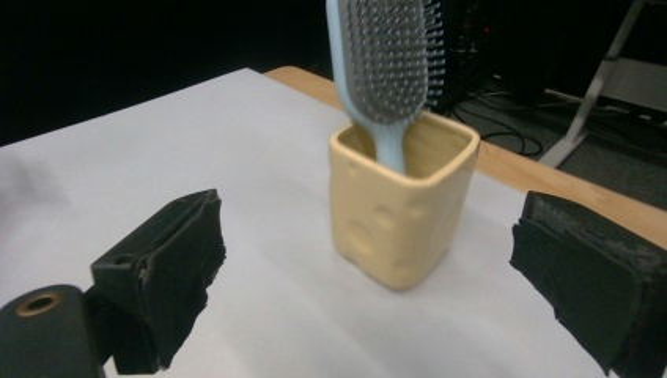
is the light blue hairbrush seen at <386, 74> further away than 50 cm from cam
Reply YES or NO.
NO
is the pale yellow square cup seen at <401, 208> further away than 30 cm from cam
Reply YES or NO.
NO
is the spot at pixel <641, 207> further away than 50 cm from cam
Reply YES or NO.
NO
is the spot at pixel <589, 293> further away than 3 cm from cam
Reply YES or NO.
YES
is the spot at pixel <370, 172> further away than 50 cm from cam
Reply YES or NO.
NO
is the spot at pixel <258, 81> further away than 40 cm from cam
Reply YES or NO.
YES
